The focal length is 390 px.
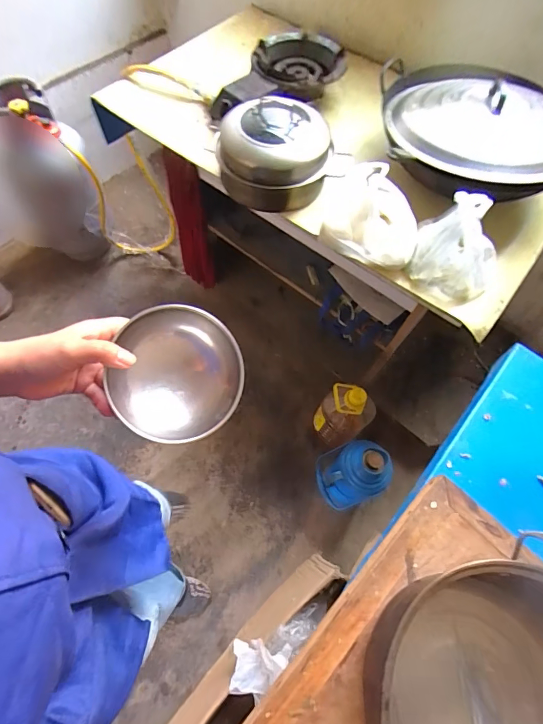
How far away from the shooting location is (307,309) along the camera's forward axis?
1486mm

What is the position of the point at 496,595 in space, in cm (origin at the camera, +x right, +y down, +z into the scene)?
(26.5, 27.5, 48.5)

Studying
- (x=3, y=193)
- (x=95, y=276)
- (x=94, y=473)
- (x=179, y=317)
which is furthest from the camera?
(x=95, y=276)

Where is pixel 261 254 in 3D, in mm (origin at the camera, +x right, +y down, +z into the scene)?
(-31, -330, 1178)

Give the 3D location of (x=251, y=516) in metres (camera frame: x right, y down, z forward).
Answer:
(-0.064, 0.489, 1.263)

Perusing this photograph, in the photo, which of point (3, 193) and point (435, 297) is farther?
point (3, 193)

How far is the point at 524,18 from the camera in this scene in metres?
1.012

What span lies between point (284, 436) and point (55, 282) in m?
1.128

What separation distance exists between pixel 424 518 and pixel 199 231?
42.95 inches

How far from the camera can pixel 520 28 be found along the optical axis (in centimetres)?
103.7

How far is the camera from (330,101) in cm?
101.1

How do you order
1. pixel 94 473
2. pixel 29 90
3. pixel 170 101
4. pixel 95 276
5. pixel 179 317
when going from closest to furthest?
1. pixel 179 317
2. pixel 94 473
3. pixel 170 101
4. pixel 29 90
5. pixel 95 276

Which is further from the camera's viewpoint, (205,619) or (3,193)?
(3,193)

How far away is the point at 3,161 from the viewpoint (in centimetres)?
128.7

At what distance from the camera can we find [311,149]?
80.8 cm

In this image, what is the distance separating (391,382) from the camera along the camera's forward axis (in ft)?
4.502

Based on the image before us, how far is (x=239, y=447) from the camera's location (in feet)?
4.525

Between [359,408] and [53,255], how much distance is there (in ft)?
4.468

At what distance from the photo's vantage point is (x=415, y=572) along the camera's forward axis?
0.537 meters

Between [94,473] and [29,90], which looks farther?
[29,90]

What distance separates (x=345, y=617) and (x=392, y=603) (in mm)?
62

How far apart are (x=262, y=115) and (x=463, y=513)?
0.827m

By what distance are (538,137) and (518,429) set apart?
602 millimetres
